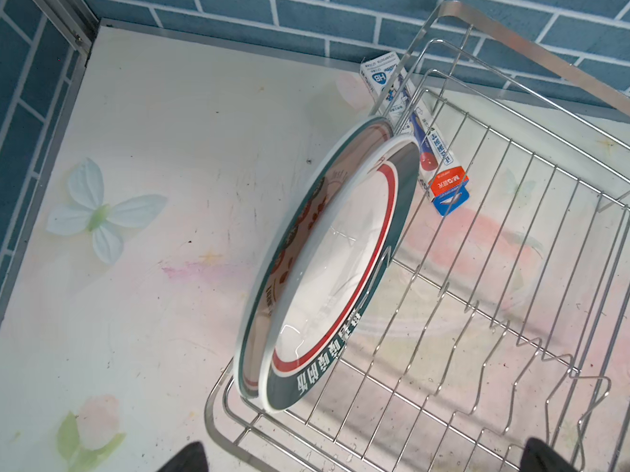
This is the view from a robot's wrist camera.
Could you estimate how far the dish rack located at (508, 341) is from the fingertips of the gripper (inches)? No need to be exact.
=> 12 inches
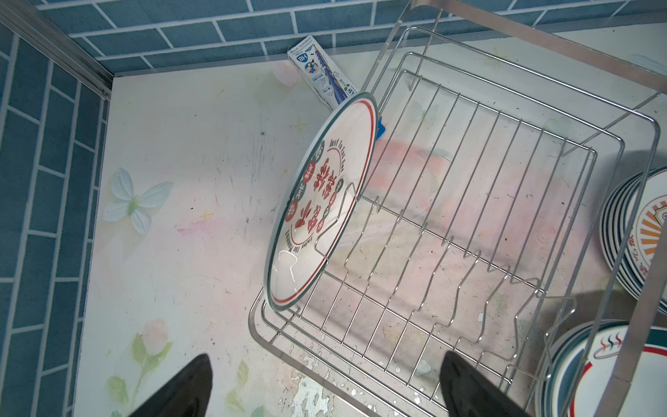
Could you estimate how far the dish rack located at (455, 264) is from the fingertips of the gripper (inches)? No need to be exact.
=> 11 inches
